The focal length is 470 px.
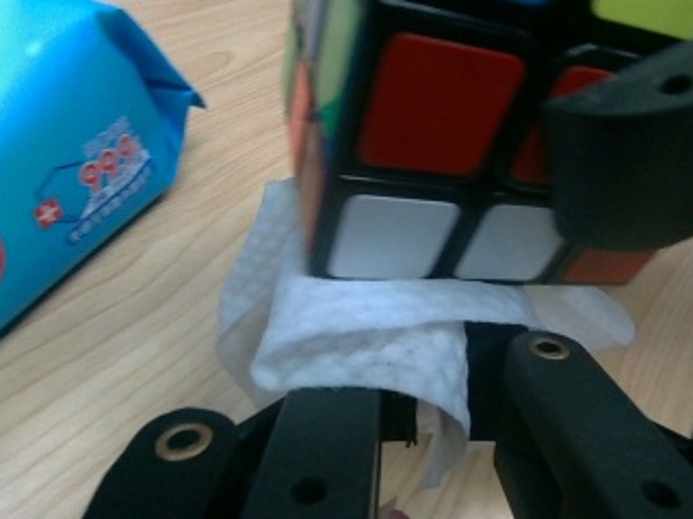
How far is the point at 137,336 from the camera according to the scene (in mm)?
138

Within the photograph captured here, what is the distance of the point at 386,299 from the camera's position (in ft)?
0.223

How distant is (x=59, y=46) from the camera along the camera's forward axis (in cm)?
11.6

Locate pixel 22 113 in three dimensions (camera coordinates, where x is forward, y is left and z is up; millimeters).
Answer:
(110, 73, 33)

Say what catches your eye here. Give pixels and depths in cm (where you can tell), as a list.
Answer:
- cube [425,130]: 4.3 cm
- folded white wet wipe [371,334]

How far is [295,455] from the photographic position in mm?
62

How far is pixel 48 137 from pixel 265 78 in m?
0.142

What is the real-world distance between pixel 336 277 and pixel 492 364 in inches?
1.58

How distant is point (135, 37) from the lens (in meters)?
0.138

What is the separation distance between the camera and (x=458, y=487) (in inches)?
4.70

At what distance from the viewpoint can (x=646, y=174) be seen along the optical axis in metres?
0.041

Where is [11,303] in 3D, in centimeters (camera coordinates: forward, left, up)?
(12.3, 8.5, -1.1)

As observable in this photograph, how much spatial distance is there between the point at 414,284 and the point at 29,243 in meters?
0.103

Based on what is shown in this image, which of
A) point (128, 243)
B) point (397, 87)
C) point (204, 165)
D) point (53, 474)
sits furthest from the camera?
point (204, 165)

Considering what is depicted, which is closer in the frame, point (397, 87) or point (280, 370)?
point (397, 87)

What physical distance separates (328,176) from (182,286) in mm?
117

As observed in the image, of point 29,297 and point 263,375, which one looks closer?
point 263,375

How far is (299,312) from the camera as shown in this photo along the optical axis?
0.070m
